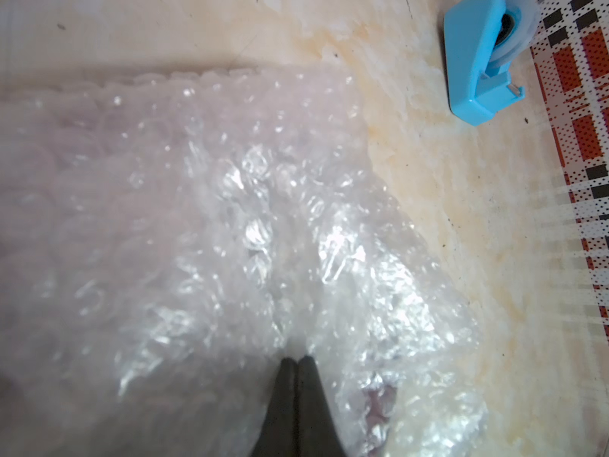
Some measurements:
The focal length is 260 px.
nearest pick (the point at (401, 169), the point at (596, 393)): the point at (401, 169)
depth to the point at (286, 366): 0.086 m
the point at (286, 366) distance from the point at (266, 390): 0.017 m
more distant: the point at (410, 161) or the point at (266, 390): the point at (410, 161)
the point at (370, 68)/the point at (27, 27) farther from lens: the point at (370, 68)
